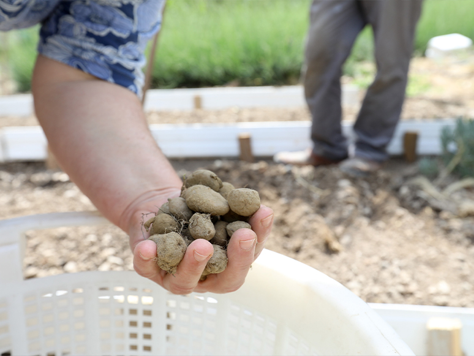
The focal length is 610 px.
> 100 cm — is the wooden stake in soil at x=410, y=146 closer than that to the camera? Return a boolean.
False
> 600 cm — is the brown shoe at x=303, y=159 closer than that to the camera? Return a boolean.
True
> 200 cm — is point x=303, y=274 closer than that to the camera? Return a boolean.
True
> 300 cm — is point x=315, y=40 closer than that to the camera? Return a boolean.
True
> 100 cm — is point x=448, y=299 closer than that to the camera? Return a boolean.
False
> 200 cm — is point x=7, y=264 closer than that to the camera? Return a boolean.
True
